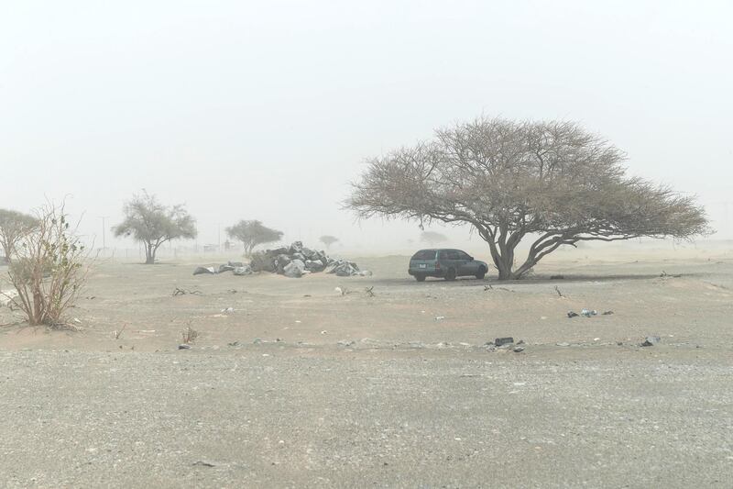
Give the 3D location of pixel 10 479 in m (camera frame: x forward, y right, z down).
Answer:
(4.35, -2.61, 1.72)

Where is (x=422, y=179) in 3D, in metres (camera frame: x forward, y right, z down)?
(32.09, 3.05, -3.52)

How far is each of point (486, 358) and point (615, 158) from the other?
24.3m

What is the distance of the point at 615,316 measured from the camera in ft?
50.9

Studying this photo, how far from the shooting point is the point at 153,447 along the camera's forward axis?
5.03m

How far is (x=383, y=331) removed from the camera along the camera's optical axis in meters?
14.2

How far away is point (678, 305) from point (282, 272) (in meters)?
29.9

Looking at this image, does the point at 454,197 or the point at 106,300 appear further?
the point at 454,197

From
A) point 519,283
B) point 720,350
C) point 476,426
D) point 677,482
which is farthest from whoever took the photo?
point 519,283

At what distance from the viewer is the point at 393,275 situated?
41000 millimetres

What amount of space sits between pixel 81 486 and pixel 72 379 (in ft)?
12.7

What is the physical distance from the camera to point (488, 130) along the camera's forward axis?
31.5 m

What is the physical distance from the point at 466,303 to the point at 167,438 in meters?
14.4

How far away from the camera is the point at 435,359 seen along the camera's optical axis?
9648 millimetres

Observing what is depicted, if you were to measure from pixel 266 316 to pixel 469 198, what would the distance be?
1601cm

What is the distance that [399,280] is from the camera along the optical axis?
116 feet

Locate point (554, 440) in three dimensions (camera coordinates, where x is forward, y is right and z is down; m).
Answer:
(5.19, 1.65, 1.72)

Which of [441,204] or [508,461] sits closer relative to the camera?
[508,461]

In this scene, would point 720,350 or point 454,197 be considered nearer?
point 720,350

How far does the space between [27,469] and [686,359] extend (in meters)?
8.86

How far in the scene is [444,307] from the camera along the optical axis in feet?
59.6

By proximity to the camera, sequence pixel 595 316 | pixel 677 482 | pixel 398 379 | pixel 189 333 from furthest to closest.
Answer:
pixel 595 316
pixel 189 333
pixel 398 379
pixel 677 482

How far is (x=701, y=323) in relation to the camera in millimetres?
14180
